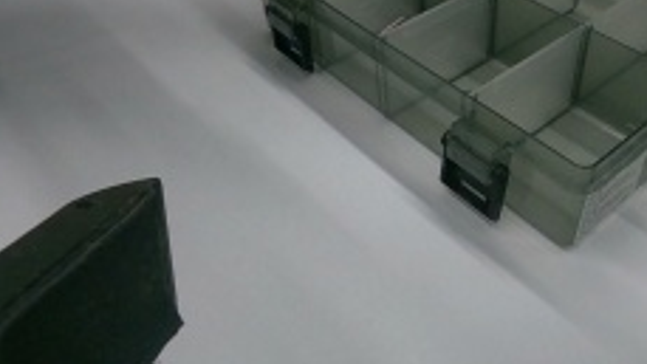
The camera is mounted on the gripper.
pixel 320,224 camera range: 22.5 cm
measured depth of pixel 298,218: 22.8 cm
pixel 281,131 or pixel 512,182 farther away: pixel 281,131
